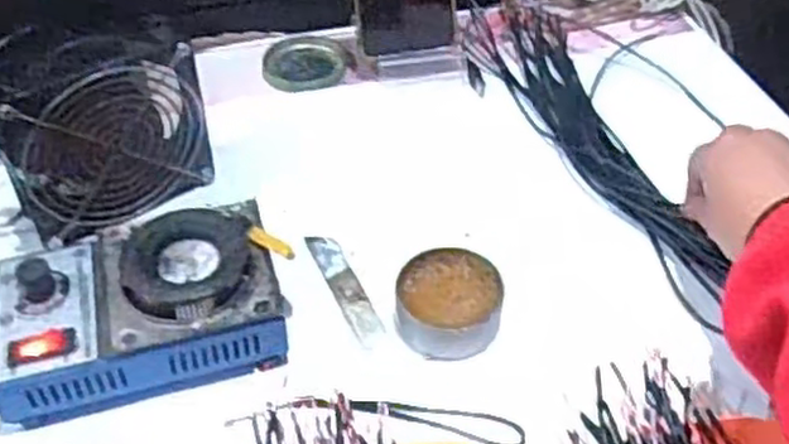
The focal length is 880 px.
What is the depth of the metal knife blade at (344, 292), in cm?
54.7
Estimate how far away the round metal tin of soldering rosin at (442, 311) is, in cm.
52.7
